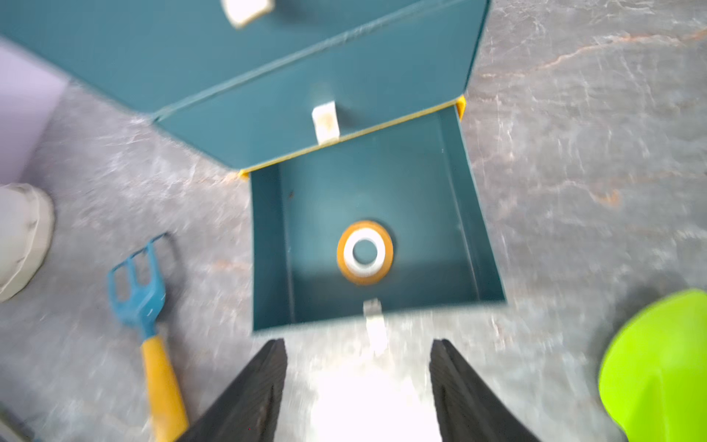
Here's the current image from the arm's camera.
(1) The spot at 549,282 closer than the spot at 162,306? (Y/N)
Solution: Y
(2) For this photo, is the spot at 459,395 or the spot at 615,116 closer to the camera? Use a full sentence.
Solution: Between the spot at 459,395 and the spot at 615,116, the lens is nearest to the spot at 459,395.
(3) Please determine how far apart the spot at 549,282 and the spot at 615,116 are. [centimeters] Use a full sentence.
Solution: Taking depth into account, the spot at 549,282 and the spot at 615,116 are 15.3 centimeters apart.
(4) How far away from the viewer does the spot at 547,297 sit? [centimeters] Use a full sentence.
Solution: In camera coordinates, the spot at 547,297 has a depth of 20.4 centimeters.
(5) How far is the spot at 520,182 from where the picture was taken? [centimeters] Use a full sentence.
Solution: The distance from the camera to the spot at 520,182 is 22.7 centimeters.
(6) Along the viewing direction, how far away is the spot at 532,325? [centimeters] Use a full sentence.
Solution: The spot at 532,325 has a depth from the camera of 20.2 centimeters.
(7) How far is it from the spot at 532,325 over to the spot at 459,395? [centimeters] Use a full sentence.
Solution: The actual distance between the spot at 532,325 and the spot at 459,395 is close to 17.8 centimeters.
